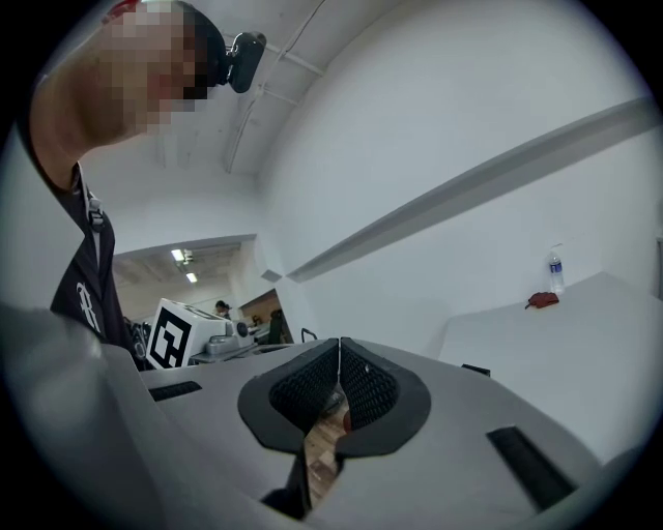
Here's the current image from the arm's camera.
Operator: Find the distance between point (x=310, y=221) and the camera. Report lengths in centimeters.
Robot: Roughly 115.8 centimeters from the viewpoint.
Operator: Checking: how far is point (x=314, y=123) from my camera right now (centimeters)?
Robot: Estimated at 96.0 centimeters.
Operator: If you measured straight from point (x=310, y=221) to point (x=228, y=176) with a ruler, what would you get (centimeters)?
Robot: Just about 139.2 centimeters.
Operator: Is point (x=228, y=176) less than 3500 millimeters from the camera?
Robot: Yes.
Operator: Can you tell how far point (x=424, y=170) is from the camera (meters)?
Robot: Roughly 0.574 meters.
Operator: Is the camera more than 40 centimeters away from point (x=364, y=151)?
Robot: Yes.
